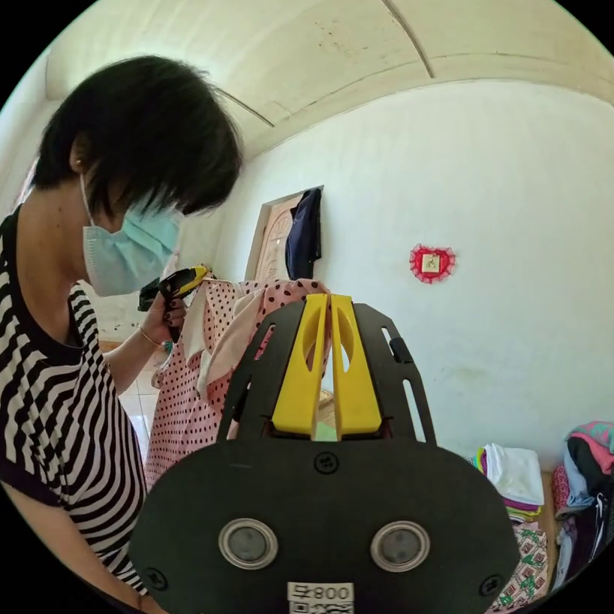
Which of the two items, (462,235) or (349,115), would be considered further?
(349,115)

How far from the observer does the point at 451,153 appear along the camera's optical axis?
1263 mm

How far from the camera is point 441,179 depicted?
1.36 m

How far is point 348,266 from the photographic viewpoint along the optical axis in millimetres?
2048

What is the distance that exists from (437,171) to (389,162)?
1.753 feet

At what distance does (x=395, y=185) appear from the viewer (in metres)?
1.69

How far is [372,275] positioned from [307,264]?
2.554 feet

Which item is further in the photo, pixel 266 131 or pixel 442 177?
pixel 266 131

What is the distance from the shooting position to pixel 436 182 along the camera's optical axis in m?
1.40

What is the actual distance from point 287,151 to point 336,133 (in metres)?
1.15

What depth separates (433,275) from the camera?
147.5 cm

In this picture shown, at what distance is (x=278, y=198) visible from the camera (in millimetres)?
3058

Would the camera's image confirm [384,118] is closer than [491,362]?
No

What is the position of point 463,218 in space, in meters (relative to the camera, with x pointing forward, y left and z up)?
(1.252, -1.189, 0.685)

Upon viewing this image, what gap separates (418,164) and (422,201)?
41.6 cm

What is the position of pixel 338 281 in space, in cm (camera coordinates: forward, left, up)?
(212.9, -31.4, 26.5)

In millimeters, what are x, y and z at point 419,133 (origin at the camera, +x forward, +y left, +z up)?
(1464, -1076, 1723)

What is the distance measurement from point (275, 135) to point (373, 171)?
2460mm

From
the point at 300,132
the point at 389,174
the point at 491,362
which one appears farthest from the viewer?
the point at 300,132

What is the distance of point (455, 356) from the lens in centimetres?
127.2

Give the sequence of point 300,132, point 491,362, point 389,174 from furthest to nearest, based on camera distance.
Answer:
point 300,132 → point 389,174 → point 491,362

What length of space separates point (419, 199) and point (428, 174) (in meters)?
0.27

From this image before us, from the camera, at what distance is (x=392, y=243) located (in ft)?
5.67
